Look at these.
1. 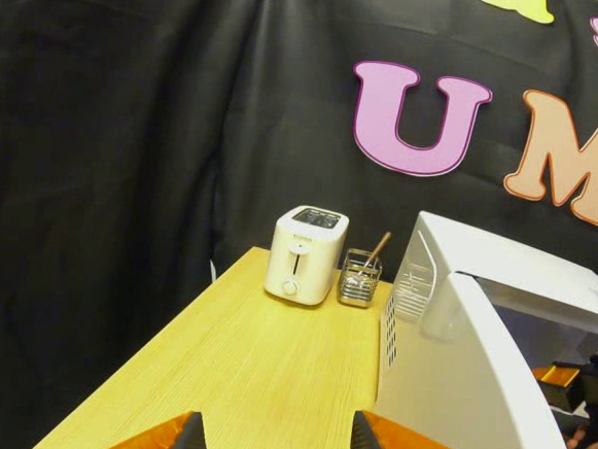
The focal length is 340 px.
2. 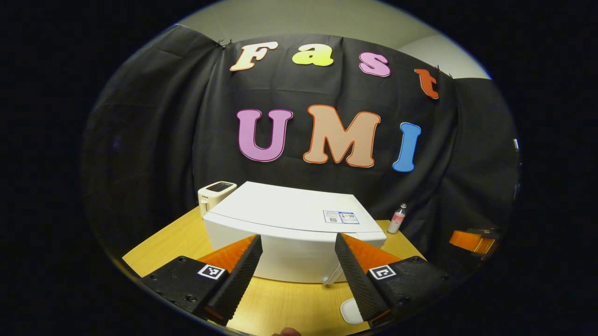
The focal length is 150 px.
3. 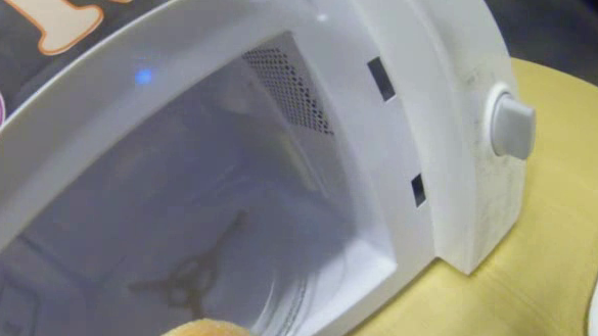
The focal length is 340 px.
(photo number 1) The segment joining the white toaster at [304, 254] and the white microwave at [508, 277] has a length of 13.9 in.
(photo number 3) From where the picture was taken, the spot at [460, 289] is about 8.8 in away.
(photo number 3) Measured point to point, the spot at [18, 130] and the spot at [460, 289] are 11.5 in apart.
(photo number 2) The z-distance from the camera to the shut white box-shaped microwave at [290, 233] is 9.5 in.
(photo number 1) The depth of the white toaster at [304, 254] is 22.7 in.
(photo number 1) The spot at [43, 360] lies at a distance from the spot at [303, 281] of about 20.0 in.
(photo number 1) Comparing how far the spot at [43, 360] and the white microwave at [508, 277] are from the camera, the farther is the spot at [43, 360].
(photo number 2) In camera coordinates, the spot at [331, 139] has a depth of 25.1 in.
